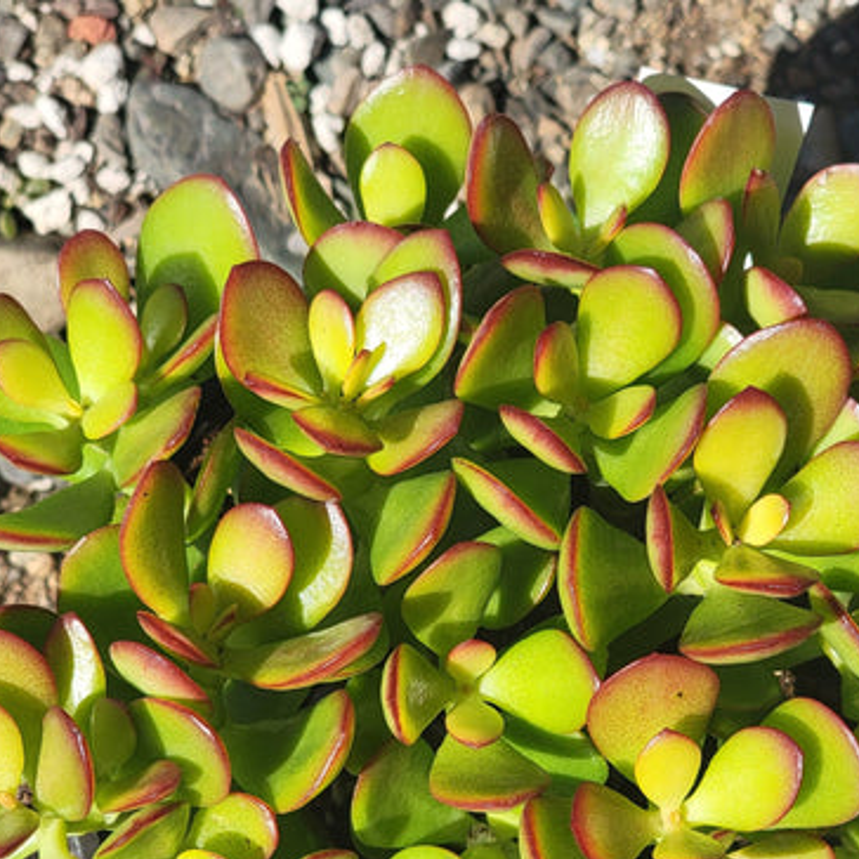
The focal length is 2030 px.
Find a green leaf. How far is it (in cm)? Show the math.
Position in the image: (617, 152)
Edges: (591, 230), (638, 83)
Span in pixels = √((638 - 591)² + (230 - 83)²) = 154 px
Actual span ≈ 3.3 cm
Depth = focal length · actual span / span in pixels = 2030 · 3.3 / 154 = 43.5 cm
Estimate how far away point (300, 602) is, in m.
0.41
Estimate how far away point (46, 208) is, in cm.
68.9
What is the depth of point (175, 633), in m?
0.39
